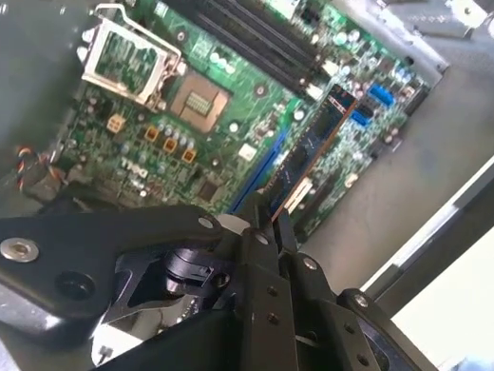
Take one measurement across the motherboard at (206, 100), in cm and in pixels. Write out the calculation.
True span ≈ 26.6 cm
Edge pixels: (82, 78), (398, 136)
Span in pixels = √((398 - 82)² + (136 - 78)²) = 321 px
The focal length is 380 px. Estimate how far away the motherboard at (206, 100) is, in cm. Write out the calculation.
Depth = focal length · true span / span in pixels = 380 · 26.6 / 321 = 31.5 cm
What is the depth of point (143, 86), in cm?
31.4
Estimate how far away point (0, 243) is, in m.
0.069
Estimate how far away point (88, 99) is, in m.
0.321
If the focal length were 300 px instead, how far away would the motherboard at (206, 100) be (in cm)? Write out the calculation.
Depth = focal length · true span / span in pixels = 300 · 26.6 / 321 = 24.9 cm
